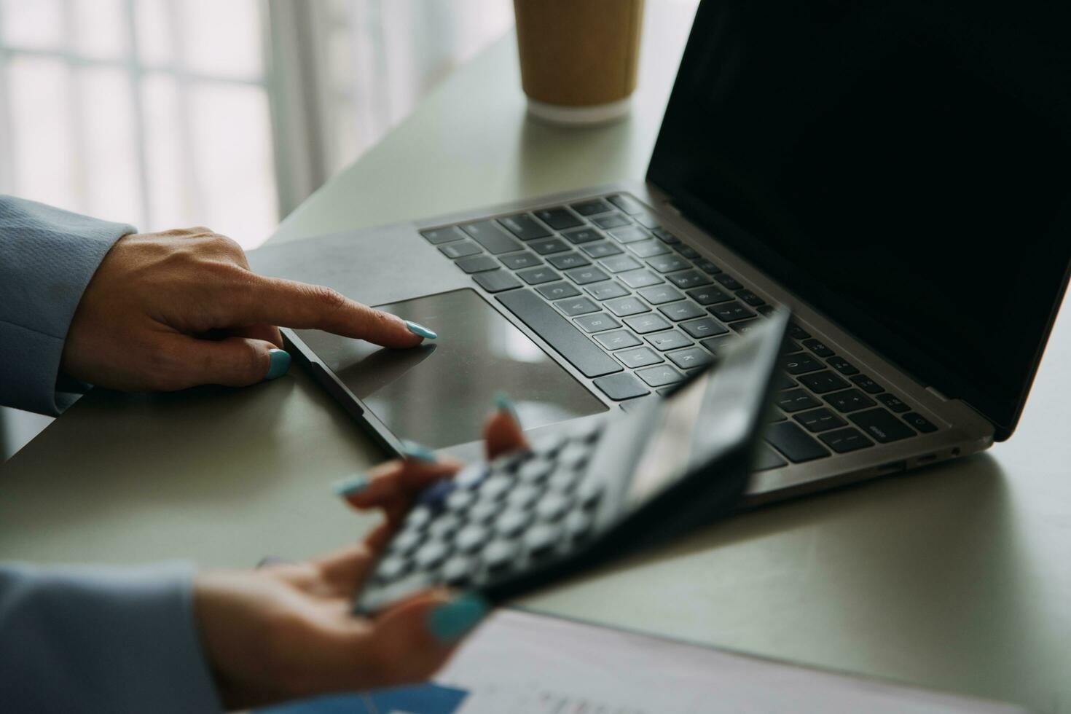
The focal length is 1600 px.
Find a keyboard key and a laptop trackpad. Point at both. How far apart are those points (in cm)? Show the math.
Keyboard key: at (558, 333), depth ≈ 63.8 cm
Laptop trackpad: at (453, 373), depth ≈ 61.1 cm
Difference in the image plane ≈ 4.3 cm
Depth difference = 63.8 - 61.1 = 2.7 cm
Distance = sqrt(difference in the image plane^2 + depth difference^2) = sqrt(4.3^2 + 2.7^2) = 5.1 cm
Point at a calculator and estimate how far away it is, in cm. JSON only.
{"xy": [588, 488], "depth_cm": 44.6}
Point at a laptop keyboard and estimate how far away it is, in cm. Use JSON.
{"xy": [665, 318], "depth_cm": 65.2}
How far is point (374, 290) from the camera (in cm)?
67.3
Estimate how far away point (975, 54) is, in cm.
59.6
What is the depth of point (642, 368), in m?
0.615
